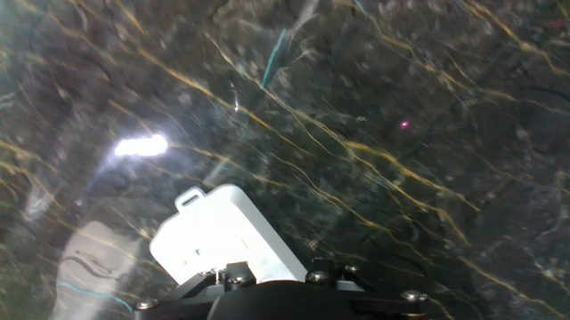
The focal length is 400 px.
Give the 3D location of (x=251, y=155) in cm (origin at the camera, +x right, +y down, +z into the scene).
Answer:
(-2.5, -0.1, 27.5)

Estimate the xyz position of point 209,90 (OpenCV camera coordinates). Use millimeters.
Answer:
(-50, -43, 261)

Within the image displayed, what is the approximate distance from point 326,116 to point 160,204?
0.137 m

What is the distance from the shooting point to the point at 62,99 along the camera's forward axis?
0.890 ft

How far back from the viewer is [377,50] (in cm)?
24.3

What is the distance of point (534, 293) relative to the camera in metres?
0.296

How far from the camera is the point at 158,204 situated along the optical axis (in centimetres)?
29.5

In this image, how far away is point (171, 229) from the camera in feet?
0.878

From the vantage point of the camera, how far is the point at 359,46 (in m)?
0.243

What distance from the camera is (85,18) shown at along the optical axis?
9.87 inches

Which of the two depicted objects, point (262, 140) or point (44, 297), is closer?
point (262, 140)

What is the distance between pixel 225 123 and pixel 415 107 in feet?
0.402

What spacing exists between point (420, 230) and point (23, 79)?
289mm

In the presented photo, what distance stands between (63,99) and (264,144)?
0.138 metres

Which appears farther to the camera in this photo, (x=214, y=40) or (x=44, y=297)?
(x=44, y=297)

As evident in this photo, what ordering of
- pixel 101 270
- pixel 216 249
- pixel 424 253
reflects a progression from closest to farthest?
1. pixel 216 249
2. pixel 424 253
3. pixel 101 270

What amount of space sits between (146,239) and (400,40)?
229 millimetres

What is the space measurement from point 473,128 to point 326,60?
10.2cm

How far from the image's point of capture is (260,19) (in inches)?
9.52

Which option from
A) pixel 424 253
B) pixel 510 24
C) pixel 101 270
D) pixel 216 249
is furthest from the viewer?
pixel 101 270

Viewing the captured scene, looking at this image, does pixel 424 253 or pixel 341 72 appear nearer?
pixel 341 72

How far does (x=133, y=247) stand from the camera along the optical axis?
0.311 m

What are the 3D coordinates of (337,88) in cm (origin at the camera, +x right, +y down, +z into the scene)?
(3.2, -4.3, 25.3)
